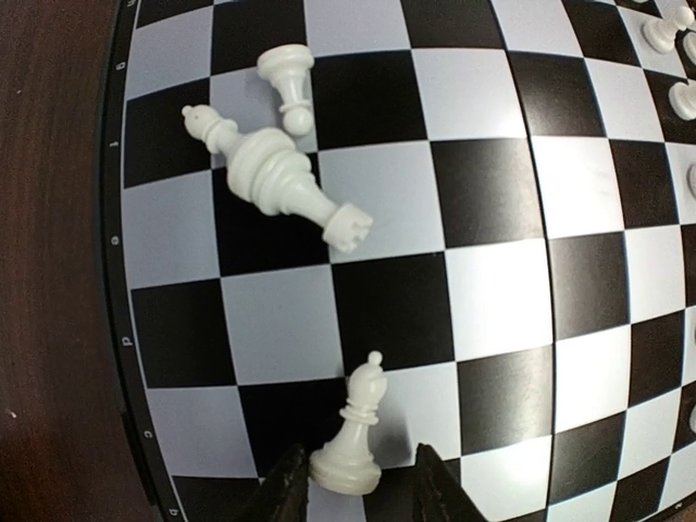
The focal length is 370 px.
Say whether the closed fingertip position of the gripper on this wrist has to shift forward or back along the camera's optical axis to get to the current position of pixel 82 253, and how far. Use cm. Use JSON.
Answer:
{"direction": "forward", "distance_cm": 2.1}

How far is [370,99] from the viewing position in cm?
9.8

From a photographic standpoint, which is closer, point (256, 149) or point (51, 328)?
point (256, 149)

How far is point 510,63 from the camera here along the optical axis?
9.9 centimetres

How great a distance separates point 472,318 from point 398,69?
0.077m

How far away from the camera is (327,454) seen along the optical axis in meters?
0.088

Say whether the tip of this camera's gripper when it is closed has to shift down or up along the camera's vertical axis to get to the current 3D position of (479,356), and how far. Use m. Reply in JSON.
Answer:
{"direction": "up", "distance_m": 0.029}

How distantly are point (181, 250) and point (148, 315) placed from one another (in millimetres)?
23

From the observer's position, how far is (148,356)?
0.099 m

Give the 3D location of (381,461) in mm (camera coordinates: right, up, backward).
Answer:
(7, -57, -100)

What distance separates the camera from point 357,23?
0.322 ft

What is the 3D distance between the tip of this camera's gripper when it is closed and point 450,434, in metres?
0.028

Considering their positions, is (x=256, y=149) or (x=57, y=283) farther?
(x=57, y=283)

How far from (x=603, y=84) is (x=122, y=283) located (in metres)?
0.176

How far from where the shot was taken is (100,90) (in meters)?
0.097

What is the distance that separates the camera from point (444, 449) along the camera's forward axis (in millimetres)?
100

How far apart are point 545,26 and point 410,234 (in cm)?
9.3

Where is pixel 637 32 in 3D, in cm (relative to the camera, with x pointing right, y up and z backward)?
(11.7, 10.0, -9.9)

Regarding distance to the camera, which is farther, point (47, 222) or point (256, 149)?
point (47, 222)

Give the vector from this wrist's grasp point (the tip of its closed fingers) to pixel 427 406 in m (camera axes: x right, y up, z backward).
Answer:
(0.019, 0.014, -0.006)

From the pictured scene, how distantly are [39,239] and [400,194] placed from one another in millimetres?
147

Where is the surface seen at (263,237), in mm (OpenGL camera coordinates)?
(-26, 9, -98)

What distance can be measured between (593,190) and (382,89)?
0.074m

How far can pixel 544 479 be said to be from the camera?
100 mm

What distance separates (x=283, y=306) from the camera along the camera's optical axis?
0.099 meters
